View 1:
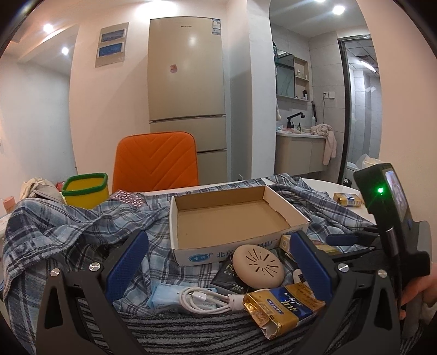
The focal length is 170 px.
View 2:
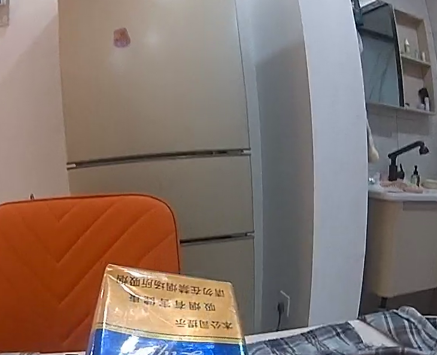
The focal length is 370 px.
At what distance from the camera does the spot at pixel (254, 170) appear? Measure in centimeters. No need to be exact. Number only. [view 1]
144

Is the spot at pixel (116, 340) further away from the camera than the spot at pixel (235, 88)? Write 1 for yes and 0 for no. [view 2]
0

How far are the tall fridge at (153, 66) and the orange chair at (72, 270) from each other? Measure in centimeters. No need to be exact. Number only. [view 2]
70

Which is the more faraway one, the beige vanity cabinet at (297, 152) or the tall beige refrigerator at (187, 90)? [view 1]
beige vanity cabinet

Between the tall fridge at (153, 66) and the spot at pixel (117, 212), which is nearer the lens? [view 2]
spot at pixel (117, 212)

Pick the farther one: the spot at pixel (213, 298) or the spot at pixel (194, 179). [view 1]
spot at pixel (194, 179)

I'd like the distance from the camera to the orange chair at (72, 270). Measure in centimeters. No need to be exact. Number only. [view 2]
47

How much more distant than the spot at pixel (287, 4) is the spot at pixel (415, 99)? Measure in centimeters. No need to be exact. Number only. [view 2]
58

